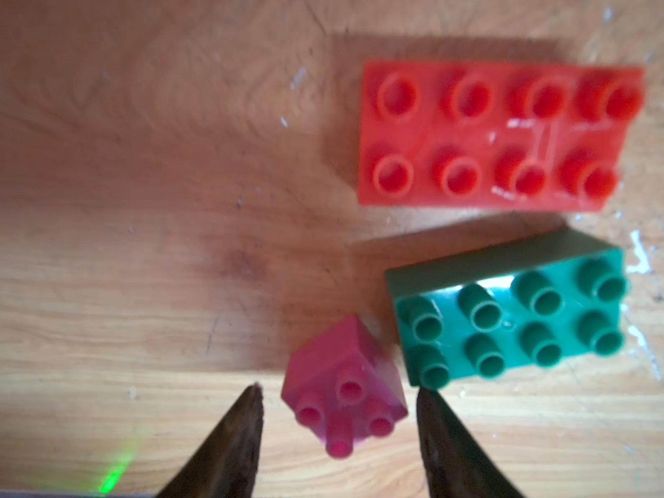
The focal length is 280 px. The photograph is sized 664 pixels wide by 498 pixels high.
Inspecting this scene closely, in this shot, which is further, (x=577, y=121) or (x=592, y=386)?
(x=592, y=386)

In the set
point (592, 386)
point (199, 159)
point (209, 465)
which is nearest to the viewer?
point (209, 465)

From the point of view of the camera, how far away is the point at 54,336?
11.1cm

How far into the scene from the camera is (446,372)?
0.285 feet

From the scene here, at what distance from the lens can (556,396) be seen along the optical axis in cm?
11.4

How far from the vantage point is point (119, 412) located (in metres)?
0.123

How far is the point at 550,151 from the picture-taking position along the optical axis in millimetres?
67

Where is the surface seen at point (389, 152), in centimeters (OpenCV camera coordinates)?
(1.4, -2.3, 6.9)

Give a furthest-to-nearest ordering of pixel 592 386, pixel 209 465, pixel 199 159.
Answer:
pixel 592 386 → pixel 199 159 → pixel 209 465

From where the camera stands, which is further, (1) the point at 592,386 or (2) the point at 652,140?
(1) the point at 592,386

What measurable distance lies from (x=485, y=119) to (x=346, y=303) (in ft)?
0.224

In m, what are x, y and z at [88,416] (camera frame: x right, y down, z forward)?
(-0.106, 0.068, 0.125)

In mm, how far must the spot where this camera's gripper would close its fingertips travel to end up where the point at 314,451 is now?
49

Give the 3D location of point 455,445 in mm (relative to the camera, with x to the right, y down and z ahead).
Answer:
(30, 44, 68)

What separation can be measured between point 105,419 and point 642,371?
223 millimetres

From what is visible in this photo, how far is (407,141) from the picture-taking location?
6.8 cm

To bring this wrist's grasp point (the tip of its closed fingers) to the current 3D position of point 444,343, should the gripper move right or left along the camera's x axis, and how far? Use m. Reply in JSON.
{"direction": "right", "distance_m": 0.034}

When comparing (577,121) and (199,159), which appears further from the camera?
(199,159)

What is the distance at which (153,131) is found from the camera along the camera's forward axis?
0.280 feet

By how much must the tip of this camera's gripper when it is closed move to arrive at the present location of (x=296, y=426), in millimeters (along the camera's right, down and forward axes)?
(-16, 24, 26)

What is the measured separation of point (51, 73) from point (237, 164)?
2.27 inches

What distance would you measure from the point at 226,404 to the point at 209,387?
10mm

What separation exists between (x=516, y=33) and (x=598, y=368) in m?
0.118

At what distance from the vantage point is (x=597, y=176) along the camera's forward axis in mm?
68

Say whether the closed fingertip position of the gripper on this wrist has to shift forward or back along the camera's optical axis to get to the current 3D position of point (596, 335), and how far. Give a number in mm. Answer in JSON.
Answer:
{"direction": "back", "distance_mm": 18}

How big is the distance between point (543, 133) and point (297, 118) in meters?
0.064

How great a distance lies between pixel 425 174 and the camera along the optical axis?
70mm
